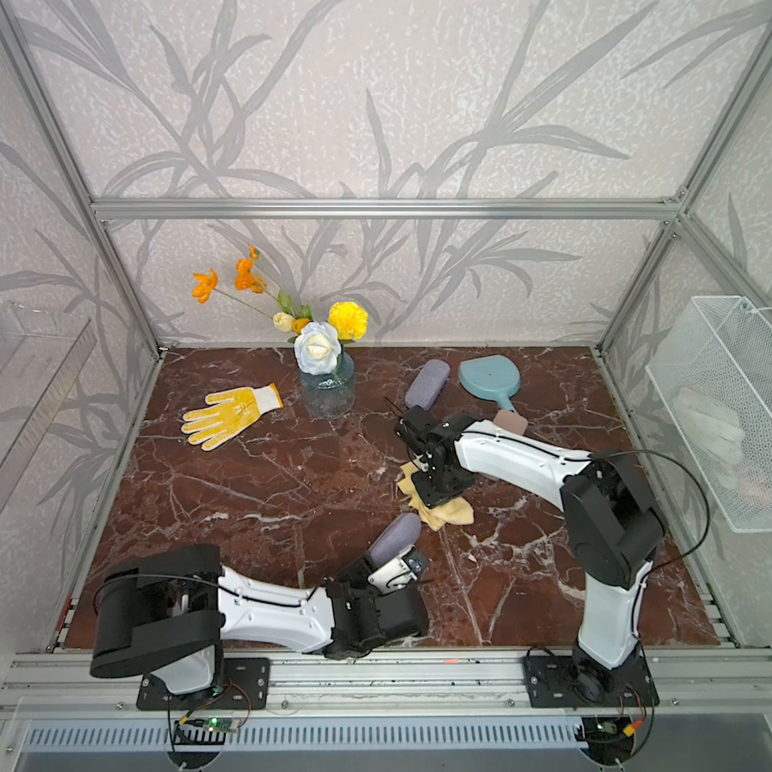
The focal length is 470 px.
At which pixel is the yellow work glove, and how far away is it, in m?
(227, 412), 1.095 m
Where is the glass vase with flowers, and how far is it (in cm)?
(325, 364), 78.0 cm
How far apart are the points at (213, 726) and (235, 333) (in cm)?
85.1
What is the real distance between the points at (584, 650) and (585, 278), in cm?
81.1
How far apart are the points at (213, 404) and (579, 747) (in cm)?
92.9
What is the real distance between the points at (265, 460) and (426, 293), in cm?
55.3
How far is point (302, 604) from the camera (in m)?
0.54
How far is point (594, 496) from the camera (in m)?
0.50
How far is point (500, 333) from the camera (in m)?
1.26
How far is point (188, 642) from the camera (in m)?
0.42
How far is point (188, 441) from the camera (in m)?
1.05
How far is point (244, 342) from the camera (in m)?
1.27
